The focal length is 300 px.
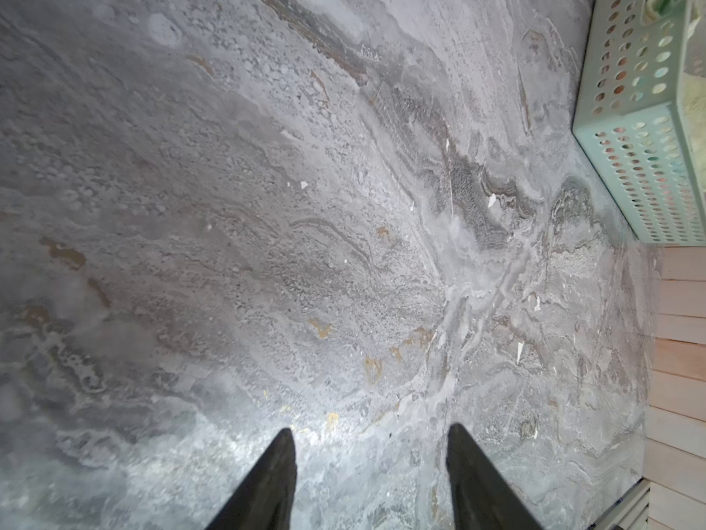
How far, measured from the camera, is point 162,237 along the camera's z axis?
0.116 m

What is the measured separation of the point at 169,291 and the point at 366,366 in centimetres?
10.3

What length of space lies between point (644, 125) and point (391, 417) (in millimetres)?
334

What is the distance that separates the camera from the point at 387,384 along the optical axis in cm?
17.7

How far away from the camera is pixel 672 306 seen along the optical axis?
585 millimetres

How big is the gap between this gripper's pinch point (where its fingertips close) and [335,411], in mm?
69

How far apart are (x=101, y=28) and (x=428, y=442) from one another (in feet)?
0.814

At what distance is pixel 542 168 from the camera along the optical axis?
27.3 cm

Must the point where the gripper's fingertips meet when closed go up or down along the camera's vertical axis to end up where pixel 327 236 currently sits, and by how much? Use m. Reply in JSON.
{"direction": "up", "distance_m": 0.067}

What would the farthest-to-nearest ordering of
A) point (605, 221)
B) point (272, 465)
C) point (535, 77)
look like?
1. point (605, 221)
2. point (535, 77)
3. point (272, 465)

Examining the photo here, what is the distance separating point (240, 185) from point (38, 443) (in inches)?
4.10

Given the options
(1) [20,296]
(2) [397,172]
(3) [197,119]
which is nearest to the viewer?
(1) [20,296]

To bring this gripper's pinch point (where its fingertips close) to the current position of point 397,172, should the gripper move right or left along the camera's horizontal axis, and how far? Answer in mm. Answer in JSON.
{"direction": "right", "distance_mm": 22}

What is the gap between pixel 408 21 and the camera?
17.8 centimetres

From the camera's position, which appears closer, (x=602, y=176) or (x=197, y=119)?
(x=197, y=119)

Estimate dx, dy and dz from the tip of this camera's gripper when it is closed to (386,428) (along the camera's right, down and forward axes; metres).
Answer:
(0.016, 0.040, 0.084)

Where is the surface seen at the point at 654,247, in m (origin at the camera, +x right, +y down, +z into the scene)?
(0.567, -0.031, 0.522)

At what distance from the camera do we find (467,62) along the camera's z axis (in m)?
0.210

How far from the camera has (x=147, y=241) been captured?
0.114 meters

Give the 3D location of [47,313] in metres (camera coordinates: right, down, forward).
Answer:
(-0.097, 0.014, 0.100)

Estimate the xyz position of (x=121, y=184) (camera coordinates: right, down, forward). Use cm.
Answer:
(-8.0, -2.6, 10.9)

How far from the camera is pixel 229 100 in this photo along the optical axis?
0.127 metres

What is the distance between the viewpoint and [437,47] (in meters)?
0.192

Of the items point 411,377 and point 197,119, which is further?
point 411,377

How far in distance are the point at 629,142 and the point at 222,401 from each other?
15.97 inches

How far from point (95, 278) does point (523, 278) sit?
28.8 centimetres

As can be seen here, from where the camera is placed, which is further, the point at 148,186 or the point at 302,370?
the point at 302,370
